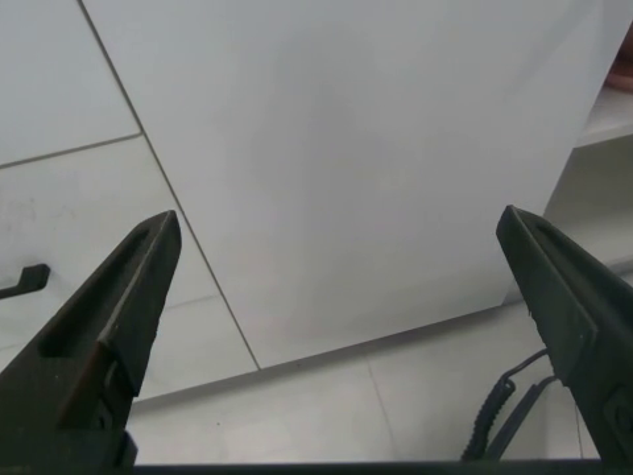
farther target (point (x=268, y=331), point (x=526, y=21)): point (x=268, y=331)
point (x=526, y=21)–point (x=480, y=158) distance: 5.0 inches
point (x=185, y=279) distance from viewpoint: 17.2 inches
